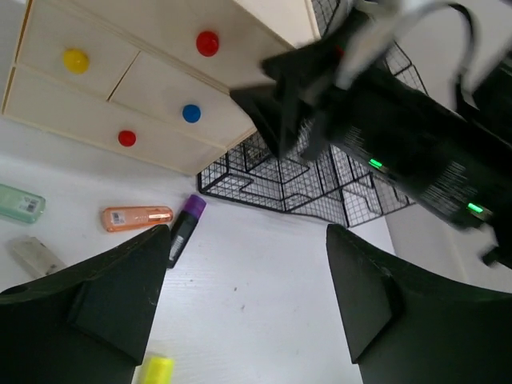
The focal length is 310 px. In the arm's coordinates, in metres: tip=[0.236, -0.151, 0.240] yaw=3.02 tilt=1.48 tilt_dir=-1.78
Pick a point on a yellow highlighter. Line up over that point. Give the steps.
Yellow highlighter: at (158, 371)
Where the gripper would land: (84, 309)
Error right in the image ≈ 0.080 m
Error up in the image ≈ -0.051 m
Image right, in the arm's axes = (cos(yaw), sin(yaw)) = (cos(3.02), sin(3.02)) = (-0.993, 0.121)
Image up, in the arm's axes = (-sin(yaw), cos(yaw)) = (-0.121, -0.993)
Move = error right * image right + error up * image up = 0.080 * (-0.993, 0.121) + (-0.051) * (-0.121, -0.993) = (-0.073, 0.060) m
Target = tip + move = (0.236, -0.151) + (-0.073, 0.060) = (0.163, -0.091) m
Distance to move = sqrt((-0.073)^2 + 0.060^2) = 0.094 m
Already lined up (within 0.02 m)? 0.094 >= 0.02, so no
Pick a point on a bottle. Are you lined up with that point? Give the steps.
Bottle: at (118, 219)
Where the gripper would land: (84, 309)
Error right in the image ≈ 0.006 m
Error up in the image ≈ 0.093 m
Image right, in the arm's axes = (cos(yaw), sin(yaw)) = (cos(3.02), sin(3.02)) = (-0.993, 0.121)
Image up, in the arm's axes = (-sin(yaw), cos(yaw)) = (-0.121, -0.993)
Move = error right * image right + error up * image up = 0.006 * (-0.993, 0.121) + 0.093 * (-0.121, -0.993) = (-0.017, -0.092) m
Target = tip + move = (0.236, -0.151) + (-0.017, -0.092) = (0.219, -0.243) m
Distance to move = sqrt((-0.017)^2 + (-0.092)^2) = 0.094 m
Lined up (within 0.02 m)? 0.094 >= 0.02, so no
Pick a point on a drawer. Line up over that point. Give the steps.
Drawer: at (56, 32)
Where the gripper would land: (84, 309)
Error right in the image ≈ -0.108 m
Error up in the image ≈ 0.167 m
Image right, in the arm's axes = (cos(yaw), sin(yaw)) = (cos(3.02), sin(3.02)) = (-0.993, 0.121)
Image up, in the arm's axes = (-sin(yaw), cos(yaw)) = (-0.121, -0.993)
Move = error right * image right + error up * image up = -0.108 * (-0.993, 0.121) + 0.167 * (-0.121, -0.993) = (0.087, -0.179) m
Target = tip + move = (0.236, -0.151) + (0.087, -0.179) = (0.323, -0.330) m
Distance to move = sqrt(0.087^2 + (-0.179)^2) = 0.199 m
Already lined up (within 0.02 m)? 0.199 >= 0.02, so no
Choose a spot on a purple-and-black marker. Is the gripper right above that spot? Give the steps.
Purple-and-black marker: at (186, 223)
Where the gripper would land: (84, 309)
Error right in the image ≈ 0.088 m
Error up in the image ≈ 0.115 m
Image right, in the arm's axes = (cos(yaw), sin(yaw)) = (cos(3.02), sin(3.02)) = (-0.993, 0.121)
Image up, in the arm's axes = (-sin(yaw), cos(yaw)) = (-0.121, -0.993)
Move = error right * image right + error up * image up = 0.088 * (-0.993, 0.121) + 0.115 * (-0.121, -0.993) = (-0.101, -0.104) m
Target = tip + move = (0.236, -0.151) + (-0.101, -0.104) = (0.135, -0.255) m
Distance to move = sqrt((-0.101)^2 + (-0.104)^2) = 0.145 m
Lined up (within 0.02 m)? 0.145 >= 0.02, so no
